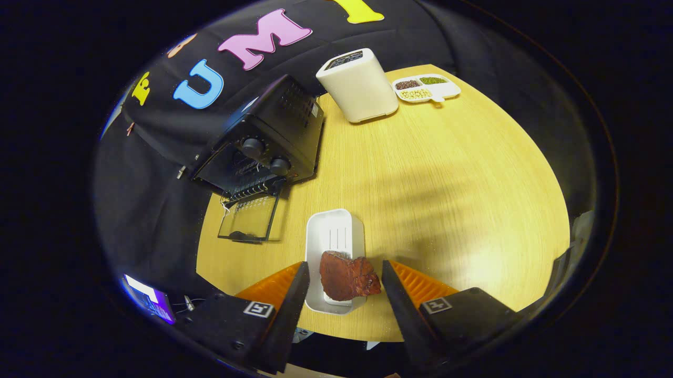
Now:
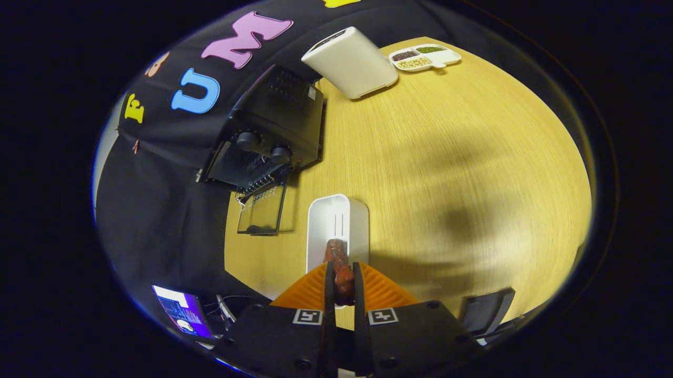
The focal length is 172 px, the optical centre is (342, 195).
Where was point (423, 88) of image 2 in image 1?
[419, 120]
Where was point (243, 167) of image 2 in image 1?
[232, 171]
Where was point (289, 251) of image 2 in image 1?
[273, 260]
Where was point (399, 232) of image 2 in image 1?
[388, 250]
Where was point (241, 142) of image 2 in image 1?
[247, 148]
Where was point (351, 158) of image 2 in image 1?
[345, 178]
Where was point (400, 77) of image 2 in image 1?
[400, 107]
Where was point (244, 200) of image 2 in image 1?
[228, 205]
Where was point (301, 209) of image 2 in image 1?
[290, 221]
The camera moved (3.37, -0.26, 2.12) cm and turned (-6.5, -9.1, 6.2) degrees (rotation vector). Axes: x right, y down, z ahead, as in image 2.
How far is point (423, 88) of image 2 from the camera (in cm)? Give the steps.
Match in image 1: (419, 120)
Lens distortion: too large to triangulate
Depth by eye: about 21.7 cm
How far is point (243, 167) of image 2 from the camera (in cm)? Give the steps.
Match in image 1: (232, 171)
Lens distortion: too large to triangulate
Depth by eye: about 48.7 cm
